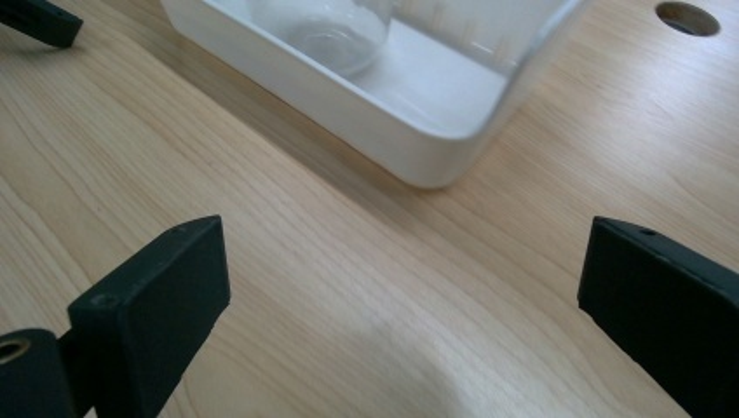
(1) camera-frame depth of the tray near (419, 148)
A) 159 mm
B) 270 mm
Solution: A)
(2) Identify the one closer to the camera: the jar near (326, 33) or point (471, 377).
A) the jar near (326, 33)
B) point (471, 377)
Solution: B)
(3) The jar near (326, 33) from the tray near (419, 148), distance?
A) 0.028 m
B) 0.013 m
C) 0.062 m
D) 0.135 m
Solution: D)
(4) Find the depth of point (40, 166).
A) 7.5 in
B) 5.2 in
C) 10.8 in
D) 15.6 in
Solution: A)
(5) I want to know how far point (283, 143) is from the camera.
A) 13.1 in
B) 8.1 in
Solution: B)
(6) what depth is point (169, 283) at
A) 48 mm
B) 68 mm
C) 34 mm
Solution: B)
